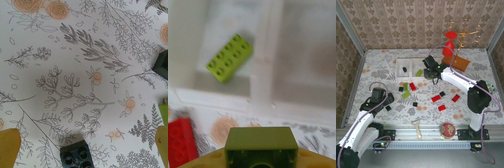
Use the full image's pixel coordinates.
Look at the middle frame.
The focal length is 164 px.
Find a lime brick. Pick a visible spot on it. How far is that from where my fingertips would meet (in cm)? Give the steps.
Where the fingertips would meet: pixel (260, 155), depth ≈ 9.3 cm
Lime brick: pixel (229, 58), depth ≈ 22.0 cm
Forward = object depth − fingertip depth = 22.0 − 9.3 = 12.7 cm
Right of the fingertips ≈ -4.0 cm
Down from the fingertips ≈ -8.4 cm
Total distance = √(forward² + right² + down²) = √(12.7² + (-4.0)² + (-8.4)²) = 15.7 cm
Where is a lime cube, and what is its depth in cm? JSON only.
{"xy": [261, 161], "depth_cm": 7.1}
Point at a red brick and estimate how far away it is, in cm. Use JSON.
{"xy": [179, 142], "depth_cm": 22.2}
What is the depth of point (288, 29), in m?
0.23
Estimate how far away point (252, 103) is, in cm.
18.2
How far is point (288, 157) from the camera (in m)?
0.07
